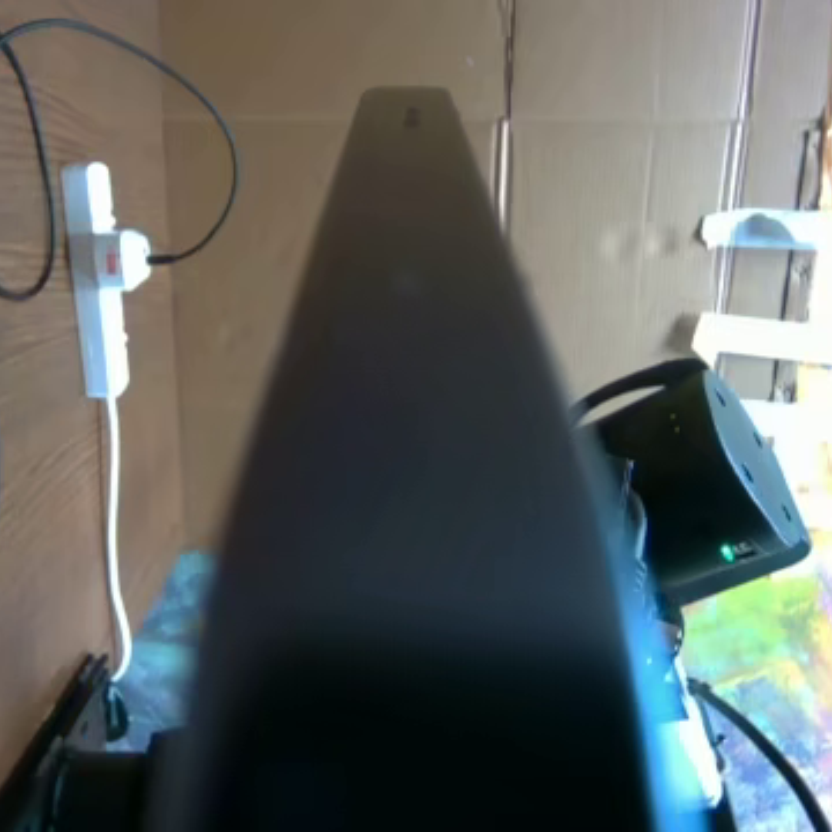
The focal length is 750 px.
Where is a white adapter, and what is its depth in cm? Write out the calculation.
Position in the image: (107, 250)
Edge pixels: (99, 162), (124, 389)
Apparent size = √((124 - 99)² + (389 - 162)²) = 228 px
True size ≈ 20.6 cm
Depth = focal length × true size / apparent size = 750 × 20.6 / 228 = 67.8 cm
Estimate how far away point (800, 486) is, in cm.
108.9
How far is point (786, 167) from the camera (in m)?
0.98
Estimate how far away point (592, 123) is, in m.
0.97
